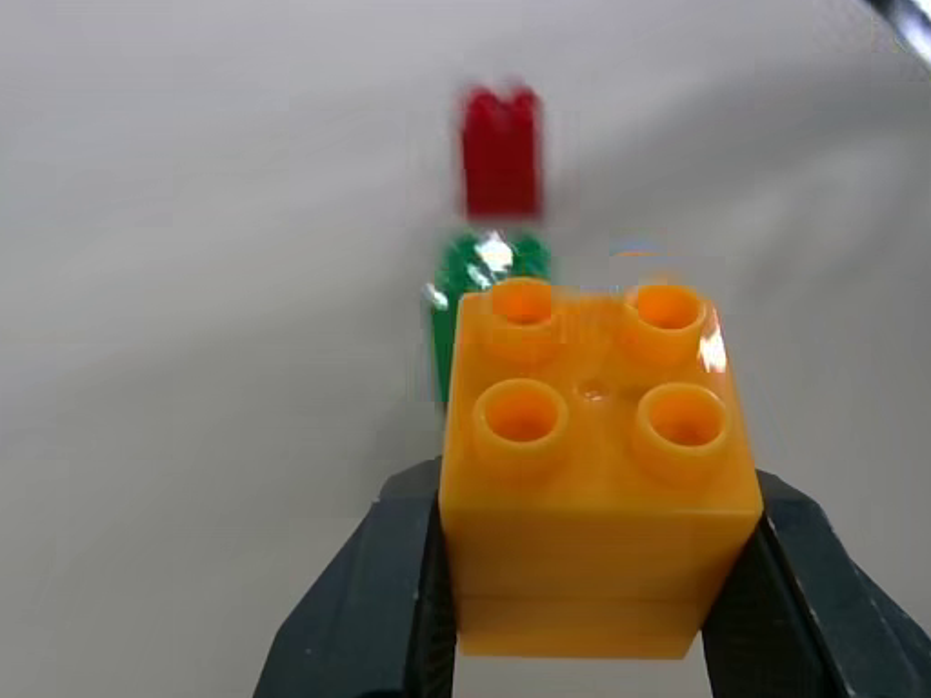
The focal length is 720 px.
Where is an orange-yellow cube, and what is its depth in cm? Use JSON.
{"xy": [600, 493], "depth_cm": 7.4}
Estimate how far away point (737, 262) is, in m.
0.247
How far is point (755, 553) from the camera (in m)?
0.074
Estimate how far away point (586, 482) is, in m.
0.075
